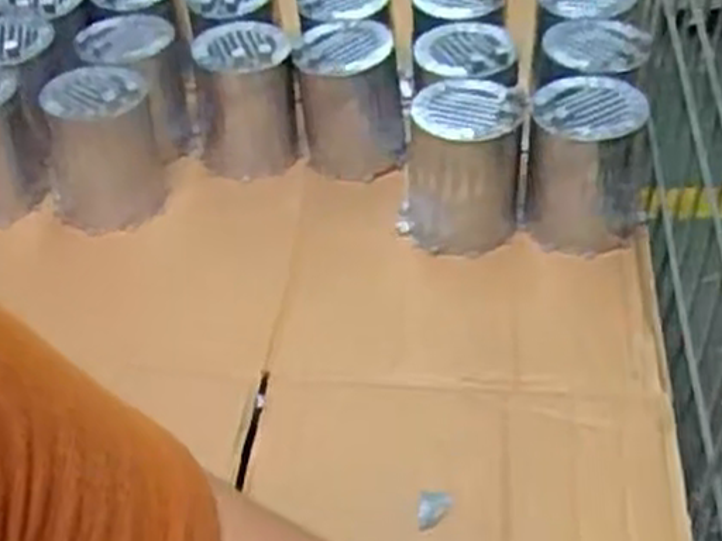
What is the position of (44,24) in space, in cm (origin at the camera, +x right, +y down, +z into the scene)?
(-29.0, -22.6, 99.1)

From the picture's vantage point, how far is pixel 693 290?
2.563 ft

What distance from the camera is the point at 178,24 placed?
1014 millimetres

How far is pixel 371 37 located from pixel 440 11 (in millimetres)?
75

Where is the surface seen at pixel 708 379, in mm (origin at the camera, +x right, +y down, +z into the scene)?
(234, 74, 742)

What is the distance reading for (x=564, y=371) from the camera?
0.77 m

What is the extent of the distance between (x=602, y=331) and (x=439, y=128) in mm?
194

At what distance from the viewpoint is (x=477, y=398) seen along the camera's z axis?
77.0 cm

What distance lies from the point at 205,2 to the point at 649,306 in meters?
0.49

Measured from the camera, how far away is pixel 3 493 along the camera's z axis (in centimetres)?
25.5

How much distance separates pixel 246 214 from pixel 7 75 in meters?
0.24

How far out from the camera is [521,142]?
85.1cm

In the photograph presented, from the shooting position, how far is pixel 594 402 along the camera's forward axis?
75.8 centimetres

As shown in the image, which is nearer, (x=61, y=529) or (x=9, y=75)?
(x=61, y=529)

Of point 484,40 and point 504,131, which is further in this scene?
point 484,40

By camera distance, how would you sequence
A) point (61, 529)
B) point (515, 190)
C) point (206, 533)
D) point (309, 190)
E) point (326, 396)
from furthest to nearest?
point (309, 190) > point (515, 190) > point (326, 396) > point (206, 533) > point (61, 529)

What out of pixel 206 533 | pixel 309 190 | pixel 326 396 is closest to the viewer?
pixel 206 533

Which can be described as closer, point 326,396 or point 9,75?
point 326,396

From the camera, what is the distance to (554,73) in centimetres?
86.1

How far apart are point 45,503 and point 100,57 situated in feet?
2.39

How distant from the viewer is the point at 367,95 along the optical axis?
0.95m

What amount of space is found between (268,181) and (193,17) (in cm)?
17.1

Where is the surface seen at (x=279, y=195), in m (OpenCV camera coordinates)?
(-0.073, -0.068, 0.978)
